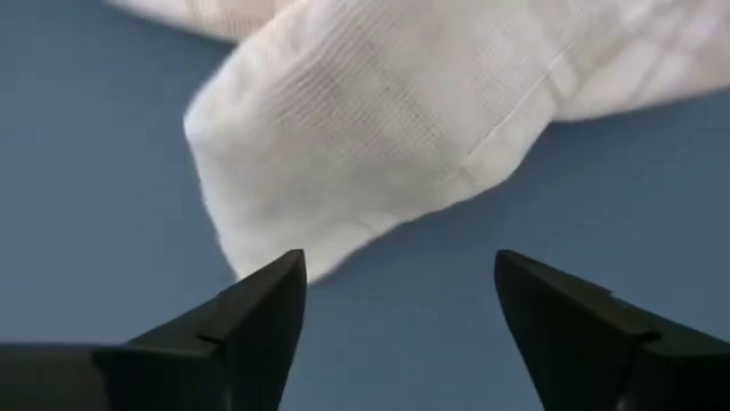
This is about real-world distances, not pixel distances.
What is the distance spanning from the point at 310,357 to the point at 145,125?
0.387 feet

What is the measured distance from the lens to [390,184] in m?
0.128

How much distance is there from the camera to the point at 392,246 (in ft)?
0.526

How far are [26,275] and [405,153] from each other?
0.514 feet

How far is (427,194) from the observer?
13.1cm

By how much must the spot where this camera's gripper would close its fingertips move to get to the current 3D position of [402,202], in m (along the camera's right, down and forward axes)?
(0.002, -0.021, 0.025)

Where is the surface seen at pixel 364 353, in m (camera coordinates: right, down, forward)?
(-0.002, 0.064, 0.164)

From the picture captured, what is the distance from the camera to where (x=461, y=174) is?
126mm

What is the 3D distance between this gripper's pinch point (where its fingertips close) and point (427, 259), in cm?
5.6

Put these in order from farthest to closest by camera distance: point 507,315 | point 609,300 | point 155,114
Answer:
point 155,114 > point 507,315 > point 609,300

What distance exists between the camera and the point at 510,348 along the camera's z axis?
0.172 metres

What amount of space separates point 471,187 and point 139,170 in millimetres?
129

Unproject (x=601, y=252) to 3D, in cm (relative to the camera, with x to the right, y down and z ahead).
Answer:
(11.0, 2.1, 17.2)

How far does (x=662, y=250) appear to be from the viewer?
176 millimetres

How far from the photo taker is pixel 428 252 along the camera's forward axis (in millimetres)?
162

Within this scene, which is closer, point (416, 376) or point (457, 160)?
point (457, 160)

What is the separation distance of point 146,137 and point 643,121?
0.216 metres

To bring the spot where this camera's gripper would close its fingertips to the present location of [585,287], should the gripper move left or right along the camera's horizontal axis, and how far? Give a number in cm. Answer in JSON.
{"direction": "right", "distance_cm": 3.7}

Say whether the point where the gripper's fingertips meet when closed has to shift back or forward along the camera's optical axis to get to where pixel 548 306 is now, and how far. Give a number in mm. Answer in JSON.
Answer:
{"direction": "back", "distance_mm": 29}

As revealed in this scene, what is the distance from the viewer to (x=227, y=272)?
0.504ft

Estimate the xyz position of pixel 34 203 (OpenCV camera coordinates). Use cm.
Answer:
(-13.1, -0.2, 14.3)

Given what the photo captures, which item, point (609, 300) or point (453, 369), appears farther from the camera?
point (453, 369)

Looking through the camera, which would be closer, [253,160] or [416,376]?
[253,160]

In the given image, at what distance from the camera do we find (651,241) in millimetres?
174

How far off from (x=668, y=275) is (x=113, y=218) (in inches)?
9.91

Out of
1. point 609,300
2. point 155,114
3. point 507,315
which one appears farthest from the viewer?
point 155,114

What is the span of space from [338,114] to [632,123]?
141 millimetres
